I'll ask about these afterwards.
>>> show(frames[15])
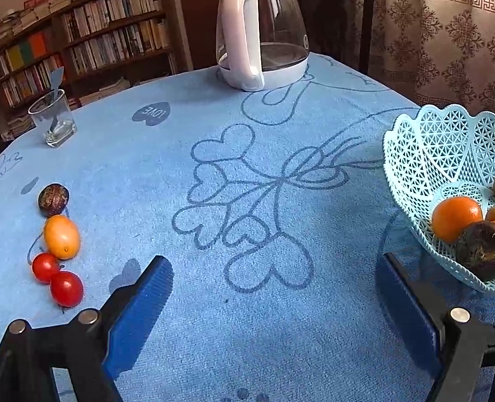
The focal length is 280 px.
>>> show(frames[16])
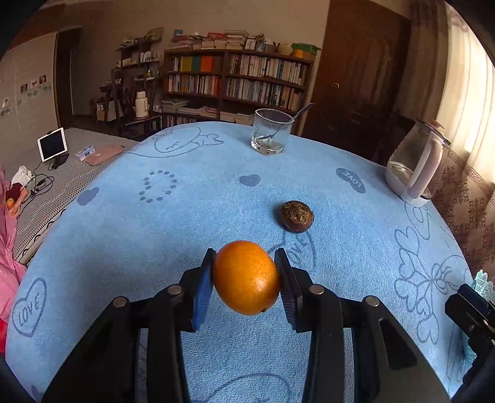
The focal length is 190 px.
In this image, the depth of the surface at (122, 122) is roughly 55.3 inches.
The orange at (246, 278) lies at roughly 3.5 inches from the camera.
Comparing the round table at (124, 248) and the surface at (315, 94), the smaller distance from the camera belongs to the round table at (124, 248).
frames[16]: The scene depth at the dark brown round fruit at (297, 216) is 8.2 inches.
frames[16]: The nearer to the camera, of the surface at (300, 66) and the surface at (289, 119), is the surface at (289, 119).
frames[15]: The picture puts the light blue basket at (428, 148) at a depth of 8.7 inches.
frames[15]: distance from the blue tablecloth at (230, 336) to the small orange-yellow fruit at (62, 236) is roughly 6.5 inches
